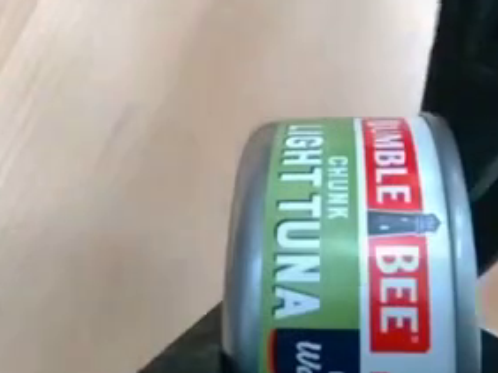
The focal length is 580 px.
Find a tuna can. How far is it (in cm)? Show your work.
Pixel: (352, 326)
Endpoints: (223, 334), (479, 334)
Apparent size = 479 − 223 = 256 px
Actual size ≈ 3.5 cm
Depth = focal length × actual size / apparent size = 580 × 3.5 / 256 = 7.9 cm
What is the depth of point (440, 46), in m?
0.132
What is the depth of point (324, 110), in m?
0.238
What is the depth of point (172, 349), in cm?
8.3
